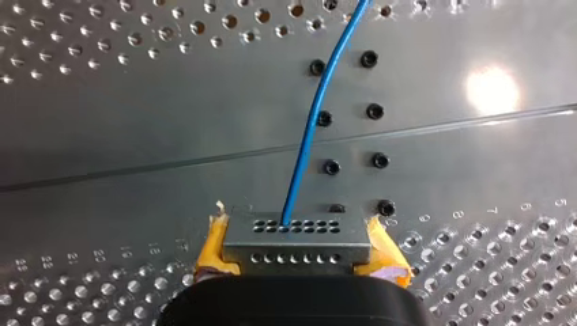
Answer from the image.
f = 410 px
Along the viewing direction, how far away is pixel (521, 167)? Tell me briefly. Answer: Pixel (521, 167) is at a depth of 9.7 in.
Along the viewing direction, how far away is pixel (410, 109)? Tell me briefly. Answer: Pixel (410, 109) is at a depth of 9.6 in.
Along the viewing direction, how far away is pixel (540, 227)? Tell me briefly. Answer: Pixel (540, 227) is at a depth of 9.9 in.
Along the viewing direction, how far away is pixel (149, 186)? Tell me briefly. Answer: Pixel (149, 186) is at a depth of 10.6 in.
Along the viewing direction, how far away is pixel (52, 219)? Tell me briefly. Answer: Pixel (52, 219) is at a depth of 11.1 in.
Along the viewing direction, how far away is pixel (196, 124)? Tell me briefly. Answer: Pixel (196, 124) is at a depth of 10.2 in.
